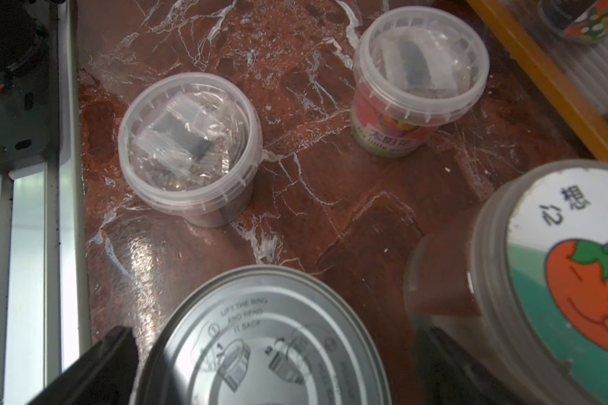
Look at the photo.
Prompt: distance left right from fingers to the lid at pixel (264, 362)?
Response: Roughly 4 mm to the left for the lid at pixel (264, 362).

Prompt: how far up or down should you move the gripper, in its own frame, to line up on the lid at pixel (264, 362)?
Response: I'd say 6 mm down.

